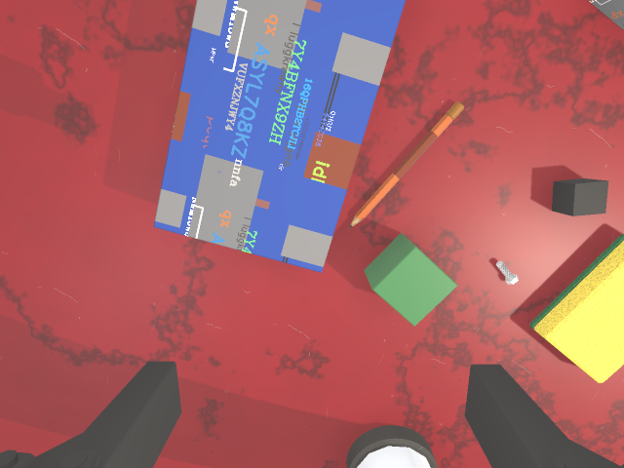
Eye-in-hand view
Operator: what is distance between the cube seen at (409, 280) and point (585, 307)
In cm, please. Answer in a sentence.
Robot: The actual distance between the cube seen at (409, 280) and point (585, 307) is close to 16.2 cm.
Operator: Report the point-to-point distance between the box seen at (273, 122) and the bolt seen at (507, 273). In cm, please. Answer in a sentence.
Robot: Measured in 3D, the distance from the box seen at (273, 122) to the bolt seen at (507, 273) is 24.1 cm.
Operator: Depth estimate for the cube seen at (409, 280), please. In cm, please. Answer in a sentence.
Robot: The cube seen at (409, 280) appears at a camera distance of 27.5 cm.
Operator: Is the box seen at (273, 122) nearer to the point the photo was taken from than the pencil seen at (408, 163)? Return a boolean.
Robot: True
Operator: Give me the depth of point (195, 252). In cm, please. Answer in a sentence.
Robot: Relative to the camera, point (195, 252) sits at a depth of 31.9 cm.
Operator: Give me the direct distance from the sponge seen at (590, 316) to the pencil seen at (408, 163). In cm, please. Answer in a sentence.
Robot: The real-world distance between the sponge seen at (590, 316) and the pencil seen at (408, 163) is approximately 20.5 cm.
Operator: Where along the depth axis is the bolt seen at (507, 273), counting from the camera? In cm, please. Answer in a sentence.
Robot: The bolt seen at (507, 273) has a depth from the camera of 31.7 cm.
